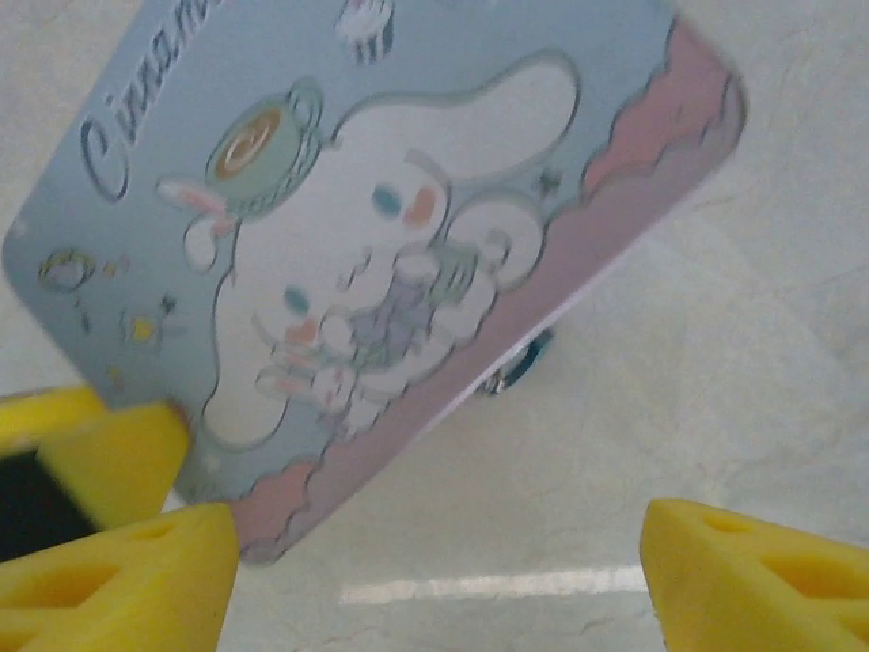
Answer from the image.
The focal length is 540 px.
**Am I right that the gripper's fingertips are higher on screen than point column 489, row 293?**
nope

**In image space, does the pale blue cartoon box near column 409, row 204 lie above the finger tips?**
yep

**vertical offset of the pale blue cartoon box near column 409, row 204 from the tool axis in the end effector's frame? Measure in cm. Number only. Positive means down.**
-4.5

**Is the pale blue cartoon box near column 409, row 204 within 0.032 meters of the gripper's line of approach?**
nope

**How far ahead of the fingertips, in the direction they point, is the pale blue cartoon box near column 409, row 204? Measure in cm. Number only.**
5.0

